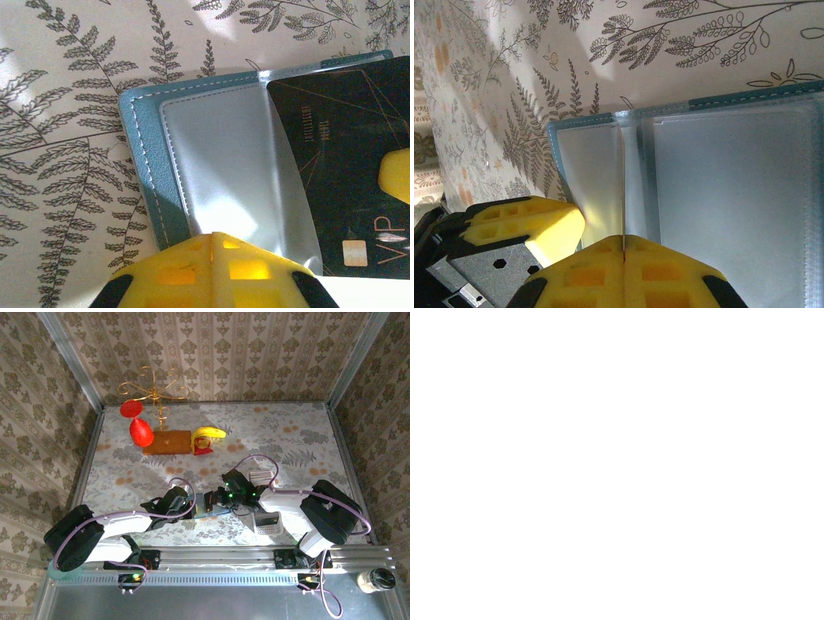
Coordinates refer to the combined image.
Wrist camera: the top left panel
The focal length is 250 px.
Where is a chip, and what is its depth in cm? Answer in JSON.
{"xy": [355, 254], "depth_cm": 10.1}
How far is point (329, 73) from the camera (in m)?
0.099
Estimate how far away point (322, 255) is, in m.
0.108
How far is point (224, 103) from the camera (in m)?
0.098
